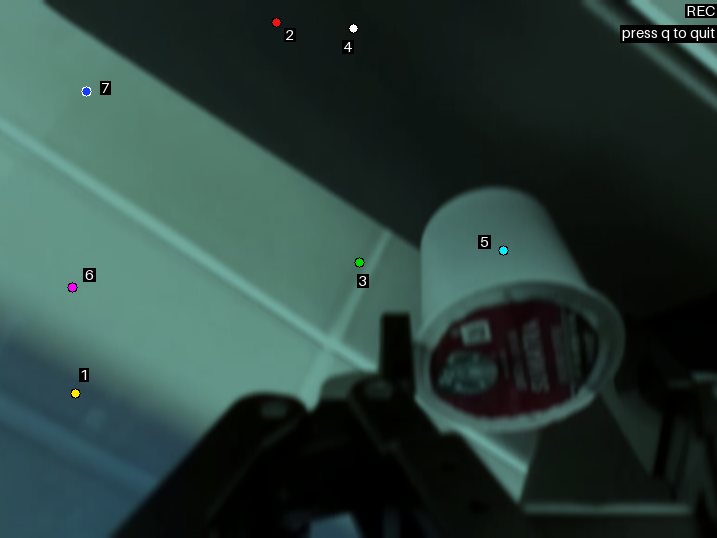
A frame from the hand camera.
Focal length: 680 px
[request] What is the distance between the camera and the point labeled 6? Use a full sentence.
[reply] The point labeled 6 appears at a camera distance of 30.7 cm.
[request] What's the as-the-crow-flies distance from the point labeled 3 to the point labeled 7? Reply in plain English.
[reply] Straight-line distance, the point labeled 3 to the point labeled 7: 16.3 cm.
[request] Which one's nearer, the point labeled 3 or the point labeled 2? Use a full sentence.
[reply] Between the point labeled 2 and the point labeled 3, the nearer to the camera turns out to be the point labeled 2.
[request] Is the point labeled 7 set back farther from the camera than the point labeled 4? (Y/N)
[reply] Y
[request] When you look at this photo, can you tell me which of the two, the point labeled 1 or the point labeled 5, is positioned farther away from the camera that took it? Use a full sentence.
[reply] Depth comparison of the point labeled 1 and the point labeled 5: the farther is the point labeled 1.
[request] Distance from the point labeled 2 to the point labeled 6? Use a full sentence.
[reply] A straight line from the point labeled 6 to the point labeled 2 would be 18.0 cm long.
